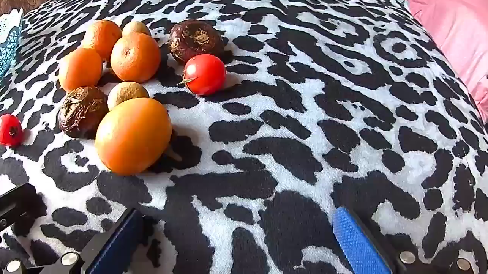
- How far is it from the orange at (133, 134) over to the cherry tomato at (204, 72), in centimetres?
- 6.2 cm.
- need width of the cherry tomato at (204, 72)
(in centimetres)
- 2.7 cm.
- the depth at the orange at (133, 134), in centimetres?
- 10.5 cm.
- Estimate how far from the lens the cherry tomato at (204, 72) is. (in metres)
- 0.141 m.
